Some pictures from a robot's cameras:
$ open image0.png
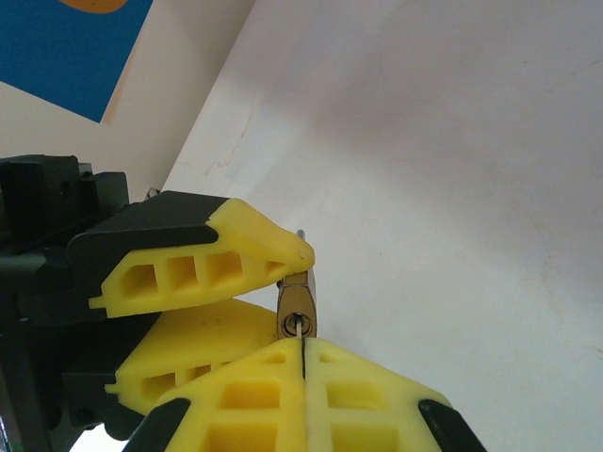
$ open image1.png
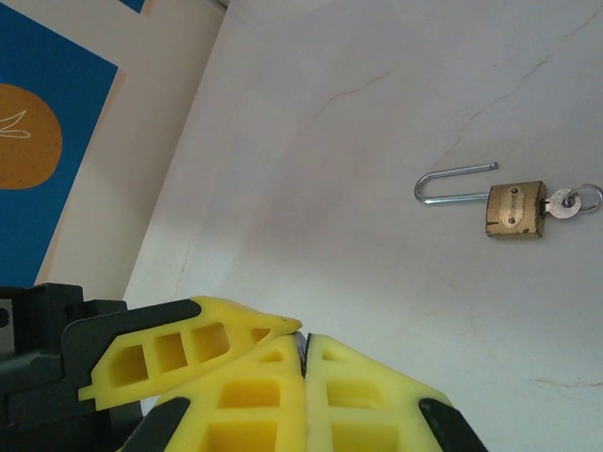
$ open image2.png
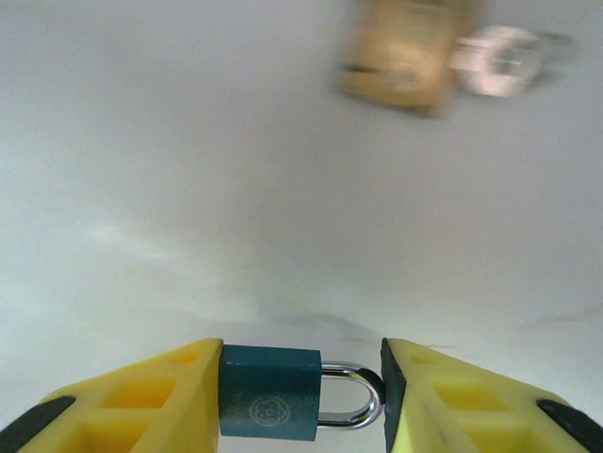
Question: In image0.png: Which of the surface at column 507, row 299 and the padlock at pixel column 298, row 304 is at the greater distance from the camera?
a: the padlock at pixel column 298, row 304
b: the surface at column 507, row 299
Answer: b

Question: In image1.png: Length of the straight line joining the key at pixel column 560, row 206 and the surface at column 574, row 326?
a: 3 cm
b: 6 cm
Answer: b

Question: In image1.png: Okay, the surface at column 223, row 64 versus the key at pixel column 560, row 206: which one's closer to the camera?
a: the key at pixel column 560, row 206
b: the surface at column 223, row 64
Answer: a

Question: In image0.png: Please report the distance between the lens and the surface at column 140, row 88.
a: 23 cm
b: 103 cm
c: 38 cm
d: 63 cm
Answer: d

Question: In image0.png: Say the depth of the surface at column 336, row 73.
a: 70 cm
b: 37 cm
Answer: b

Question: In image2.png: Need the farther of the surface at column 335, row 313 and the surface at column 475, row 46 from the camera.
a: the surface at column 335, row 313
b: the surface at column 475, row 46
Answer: a

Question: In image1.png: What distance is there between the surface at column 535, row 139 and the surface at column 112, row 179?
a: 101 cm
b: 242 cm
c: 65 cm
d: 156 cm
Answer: c

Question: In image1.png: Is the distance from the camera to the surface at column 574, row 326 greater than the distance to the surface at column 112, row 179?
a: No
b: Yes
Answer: a

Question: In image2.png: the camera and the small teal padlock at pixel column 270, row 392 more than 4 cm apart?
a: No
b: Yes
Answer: b

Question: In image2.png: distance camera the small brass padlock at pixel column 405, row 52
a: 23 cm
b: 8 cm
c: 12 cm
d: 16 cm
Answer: b

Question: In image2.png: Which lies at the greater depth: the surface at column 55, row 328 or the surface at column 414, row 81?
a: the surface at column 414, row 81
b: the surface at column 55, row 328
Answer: b

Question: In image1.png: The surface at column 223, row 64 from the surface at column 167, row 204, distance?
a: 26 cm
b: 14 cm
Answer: a

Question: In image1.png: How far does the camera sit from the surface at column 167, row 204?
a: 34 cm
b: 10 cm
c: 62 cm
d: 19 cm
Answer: c

